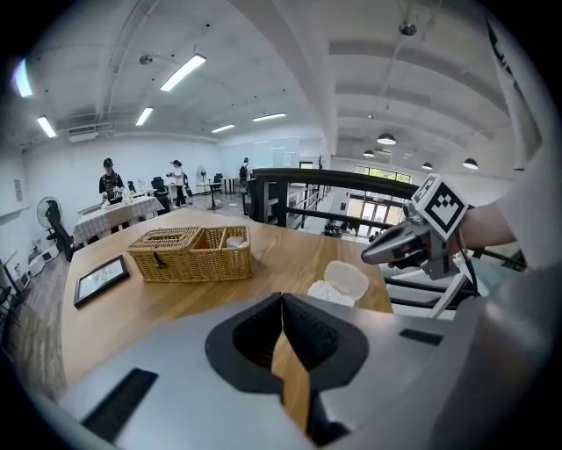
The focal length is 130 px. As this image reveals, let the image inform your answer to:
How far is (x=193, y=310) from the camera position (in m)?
0.213

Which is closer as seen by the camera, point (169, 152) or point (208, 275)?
point (208, 275)

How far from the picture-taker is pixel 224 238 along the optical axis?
1.061ft

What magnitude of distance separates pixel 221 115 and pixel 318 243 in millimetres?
6608

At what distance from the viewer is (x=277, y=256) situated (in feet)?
1.339

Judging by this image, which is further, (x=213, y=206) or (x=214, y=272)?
(x=213, y=206)

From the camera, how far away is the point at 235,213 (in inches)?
135.61

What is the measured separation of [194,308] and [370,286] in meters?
0.413

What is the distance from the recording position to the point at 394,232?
8.09 inches

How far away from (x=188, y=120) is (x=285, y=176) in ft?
21.713

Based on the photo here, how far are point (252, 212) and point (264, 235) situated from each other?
1336 millimetres

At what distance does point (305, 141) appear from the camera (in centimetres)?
463.8

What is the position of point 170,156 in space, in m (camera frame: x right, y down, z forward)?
(-4.599, -2.944, 4.232)

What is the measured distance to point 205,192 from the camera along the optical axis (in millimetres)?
6217

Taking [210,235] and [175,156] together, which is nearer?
[210,235]

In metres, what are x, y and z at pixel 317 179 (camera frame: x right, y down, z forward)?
(0.199, -0.255, 0.678)

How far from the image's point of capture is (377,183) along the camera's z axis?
560 millimetres
